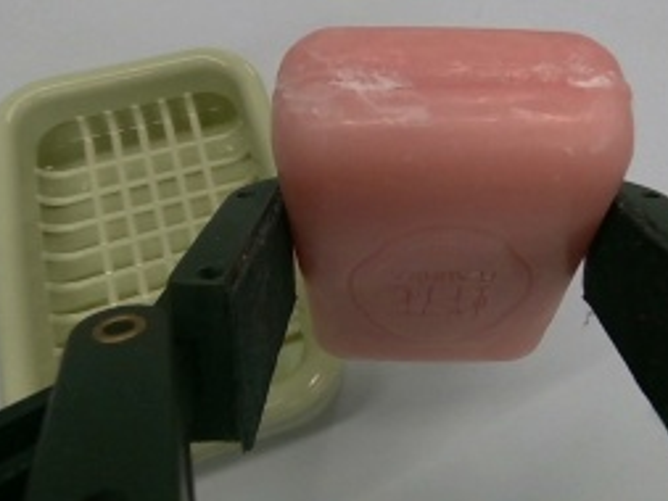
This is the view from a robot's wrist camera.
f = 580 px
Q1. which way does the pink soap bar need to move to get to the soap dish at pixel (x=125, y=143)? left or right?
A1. Left.

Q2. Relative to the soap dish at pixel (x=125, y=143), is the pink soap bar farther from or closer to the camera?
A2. Closer.

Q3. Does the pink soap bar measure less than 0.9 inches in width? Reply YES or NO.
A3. NO.

